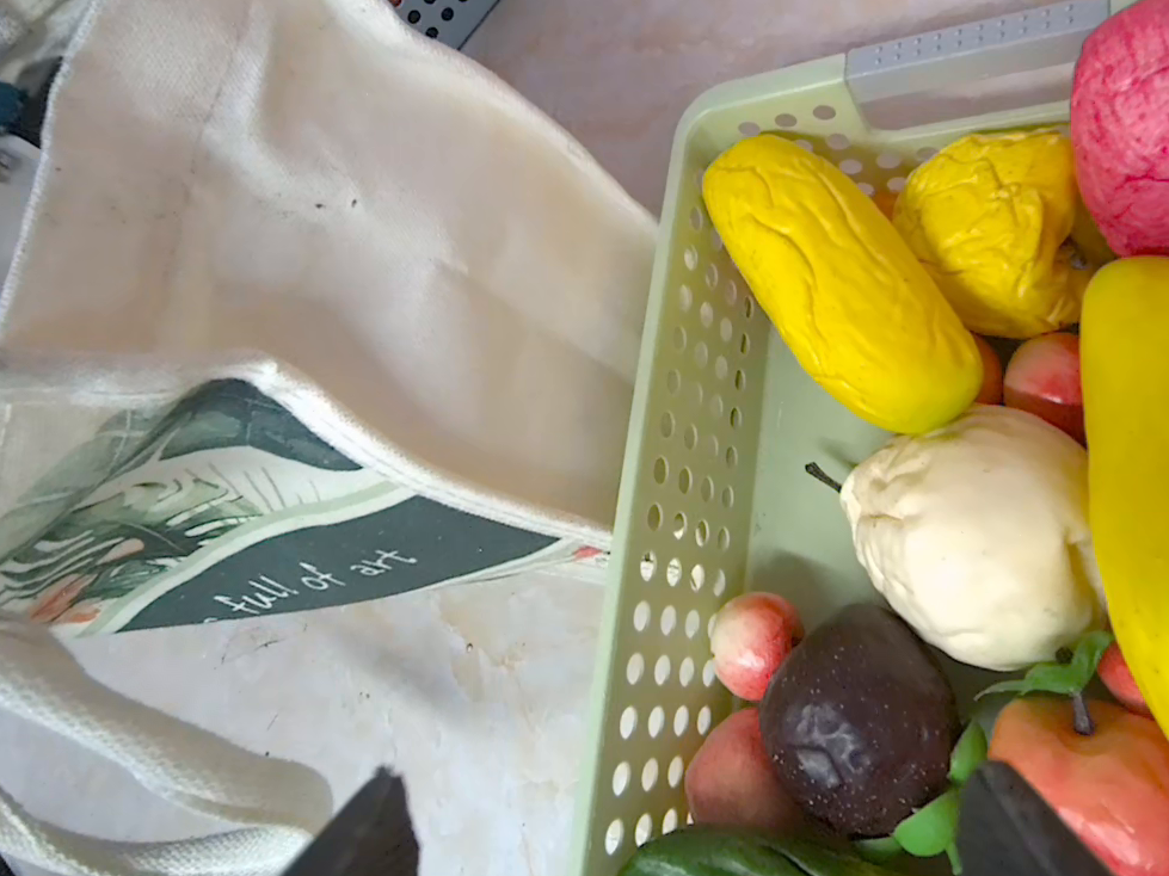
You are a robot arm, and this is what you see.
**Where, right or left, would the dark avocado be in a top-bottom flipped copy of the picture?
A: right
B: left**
A

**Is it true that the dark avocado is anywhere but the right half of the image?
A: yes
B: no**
B

